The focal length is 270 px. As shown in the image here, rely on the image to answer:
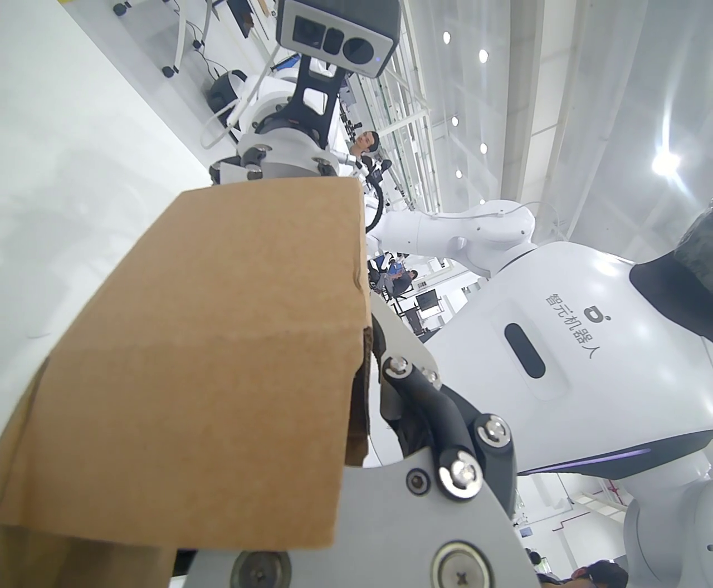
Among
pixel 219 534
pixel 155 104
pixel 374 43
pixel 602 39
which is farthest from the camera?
pixel 602 39

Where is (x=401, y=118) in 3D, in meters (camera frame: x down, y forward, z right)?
(-3.669, 5.450, 0.798)

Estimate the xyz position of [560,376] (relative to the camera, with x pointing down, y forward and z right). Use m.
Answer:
(0.085, 0.268, 0.204)

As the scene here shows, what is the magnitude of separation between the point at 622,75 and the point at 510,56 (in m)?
1.849

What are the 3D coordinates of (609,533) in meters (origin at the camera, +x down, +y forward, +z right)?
(4.227, 4.056, 4.338)

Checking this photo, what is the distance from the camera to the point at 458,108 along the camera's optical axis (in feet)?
17.174

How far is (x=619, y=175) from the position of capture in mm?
3586

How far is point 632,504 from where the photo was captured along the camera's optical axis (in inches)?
10.53

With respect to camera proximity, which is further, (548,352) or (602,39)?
(602,39)

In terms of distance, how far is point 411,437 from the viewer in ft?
0.253

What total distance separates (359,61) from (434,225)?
35.1cm

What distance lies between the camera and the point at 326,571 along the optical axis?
0.045 meters

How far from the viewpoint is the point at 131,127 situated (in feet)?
1.252

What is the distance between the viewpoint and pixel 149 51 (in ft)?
4.920

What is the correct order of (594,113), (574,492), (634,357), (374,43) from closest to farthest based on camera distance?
1. (374,43)
2. (634,357)
3. (594,113)
4. (574,492)

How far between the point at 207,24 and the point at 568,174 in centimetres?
554.2

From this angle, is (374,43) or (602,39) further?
(602,39)

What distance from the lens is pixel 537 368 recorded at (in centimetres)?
28.7

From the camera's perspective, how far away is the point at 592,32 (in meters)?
3.019

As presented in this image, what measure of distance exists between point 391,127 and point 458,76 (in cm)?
149.0

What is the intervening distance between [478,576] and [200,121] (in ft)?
8.129

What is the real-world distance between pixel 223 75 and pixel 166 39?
0.416 m

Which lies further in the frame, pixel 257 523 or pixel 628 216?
pixel 628 216
